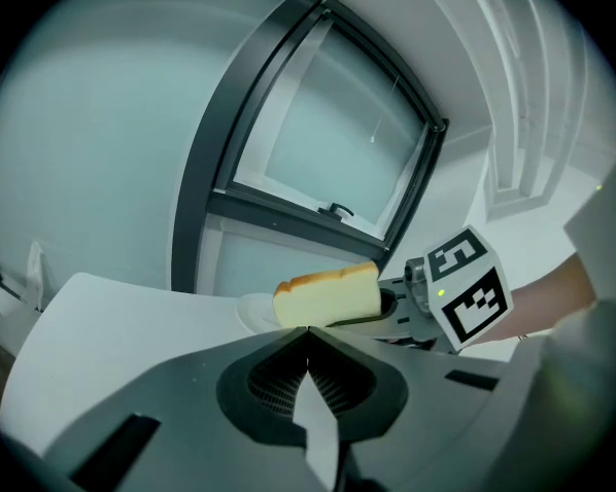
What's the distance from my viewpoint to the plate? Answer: 267 mm
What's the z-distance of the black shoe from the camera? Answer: No black shoe in view, so I can't say.
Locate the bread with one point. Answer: column 329, row 294
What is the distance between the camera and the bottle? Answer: I don't see the bottle anywhere in the frame.
